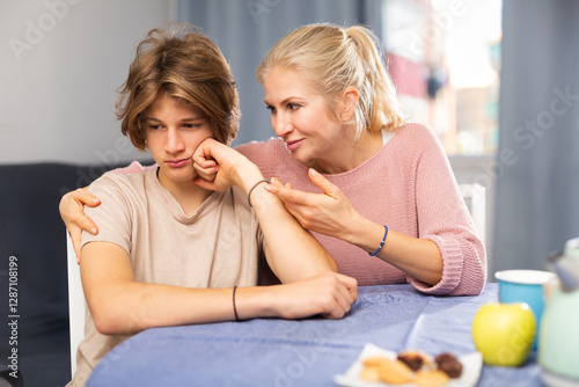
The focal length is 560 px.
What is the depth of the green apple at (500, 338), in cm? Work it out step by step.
Edges: (472, 334), (535, 334)
True span ≈ 8.7 cm
Span in pixels = 535 − 472 = 63 px
Distance from the camera = focal length × true span / span in pixels = 560 × 8.7 / 63 = 77.3 cm
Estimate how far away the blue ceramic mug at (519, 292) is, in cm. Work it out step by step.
Edges: (533, 269), (533, 349)
True span ≈ 12.2 cm
Span in pixels = 349 − 269 = 80 px
Distance from the camera = focal length × true span / span in pixels = 560 × 12.2 / 80 = 85.4 cm
